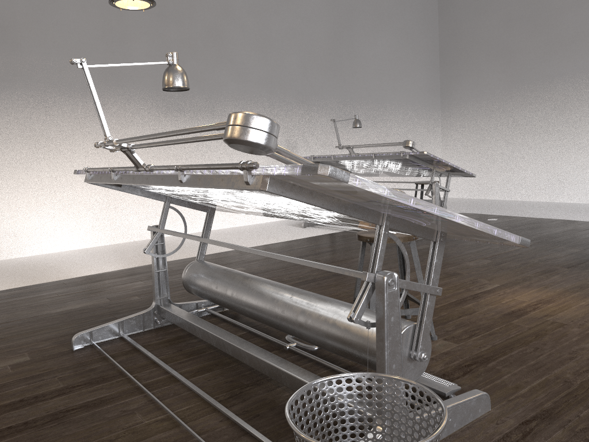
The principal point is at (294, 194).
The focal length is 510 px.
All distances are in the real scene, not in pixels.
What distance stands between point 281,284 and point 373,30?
709 centimetres

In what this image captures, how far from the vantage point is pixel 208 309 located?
2.97m

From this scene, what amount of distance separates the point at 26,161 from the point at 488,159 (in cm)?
718

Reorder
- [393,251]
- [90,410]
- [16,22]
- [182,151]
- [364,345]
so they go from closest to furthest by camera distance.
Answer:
[364,345] → [90,410] → [393,251] → [16,22] → [182,151]

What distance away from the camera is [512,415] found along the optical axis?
1762 mm

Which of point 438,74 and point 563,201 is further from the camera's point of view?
point 438,74

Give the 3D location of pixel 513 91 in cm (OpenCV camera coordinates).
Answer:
(365, -171, 847)

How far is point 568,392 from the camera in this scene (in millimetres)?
1905

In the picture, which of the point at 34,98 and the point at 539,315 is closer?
the point at 539,315

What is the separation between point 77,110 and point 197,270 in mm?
3749

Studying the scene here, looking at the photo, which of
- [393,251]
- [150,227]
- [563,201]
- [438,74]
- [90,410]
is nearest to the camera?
[90,410]

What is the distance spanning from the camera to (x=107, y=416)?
189cm

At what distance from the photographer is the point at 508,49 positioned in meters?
8.48

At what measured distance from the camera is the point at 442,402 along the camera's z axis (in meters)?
1.12

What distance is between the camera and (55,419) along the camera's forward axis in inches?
74.5

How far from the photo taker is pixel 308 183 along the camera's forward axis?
1272 mm

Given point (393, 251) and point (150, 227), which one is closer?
point (150, 227)

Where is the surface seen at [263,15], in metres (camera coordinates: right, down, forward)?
(-0.43, -2.51, 7.17)

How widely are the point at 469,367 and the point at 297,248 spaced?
3.06 m

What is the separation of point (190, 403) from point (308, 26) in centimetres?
663

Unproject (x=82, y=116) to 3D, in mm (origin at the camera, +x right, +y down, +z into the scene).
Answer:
(-2389, -877, 5742)

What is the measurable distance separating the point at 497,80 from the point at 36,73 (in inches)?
277

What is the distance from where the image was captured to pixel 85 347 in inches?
103
